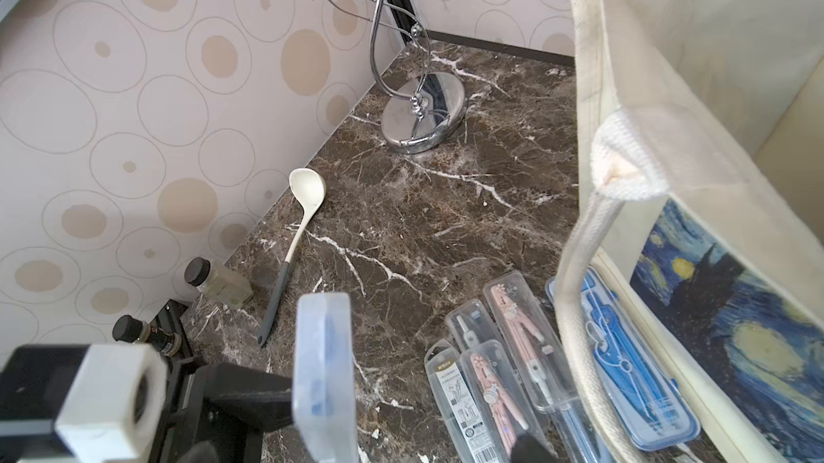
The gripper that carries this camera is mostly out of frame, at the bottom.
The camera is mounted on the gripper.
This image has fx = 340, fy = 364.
Left or right of the gripper: the barcode label at (475, 435)?

Right

Left or right of the gripper: the blue-lidded case at (660, 422)?

Right

What is the projected distance from the fingertips to the blue-lidded case at (660, 422) along the approach direction (centimetres)?

13.5 centimeters

How far is the barcode label at (475, 435) beyond where the jaws currently end, along the gripper axis (centimetres)?

16.9 centimeters

